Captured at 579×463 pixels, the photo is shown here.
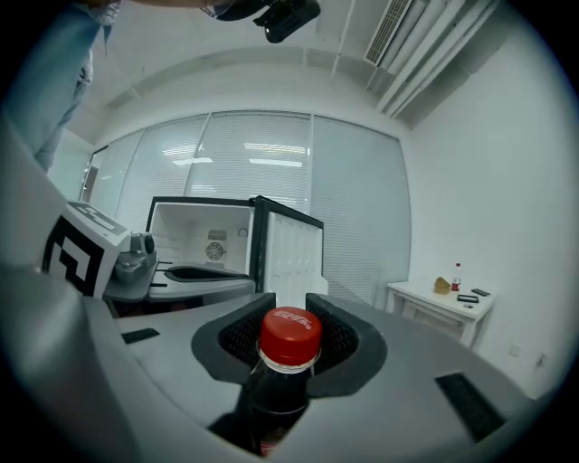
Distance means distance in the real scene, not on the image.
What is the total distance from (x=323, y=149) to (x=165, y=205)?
1.241m

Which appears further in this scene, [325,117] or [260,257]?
[325,117]

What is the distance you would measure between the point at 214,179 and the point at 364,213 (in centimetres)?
133.5

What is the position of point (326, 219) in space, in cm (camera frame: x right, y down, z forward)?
(29.0, -5.7, 108.7)

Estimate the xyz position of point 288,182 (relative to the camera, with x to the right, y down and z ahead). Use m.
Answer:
(-0.018, -0.365, 1.099)

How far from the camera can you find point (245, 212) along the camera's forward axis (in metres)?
0.466

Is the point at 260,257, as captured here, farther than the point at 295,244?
No

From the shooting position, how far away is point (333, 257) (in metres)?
1.065

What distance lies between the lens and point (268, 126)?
1149 mm

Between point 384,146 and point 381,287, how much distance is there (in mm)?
1444

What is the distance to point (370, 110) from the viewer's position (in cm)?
122.9

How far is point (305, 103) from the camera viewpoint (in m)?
1.186

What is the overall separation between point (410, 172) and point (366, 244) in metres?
1.009

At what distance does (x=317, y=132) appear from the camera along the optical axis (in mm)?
1162

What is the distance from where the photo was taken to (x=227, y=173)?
1.081 meters

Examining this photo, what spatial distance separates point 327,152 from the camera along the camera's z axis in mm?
1144
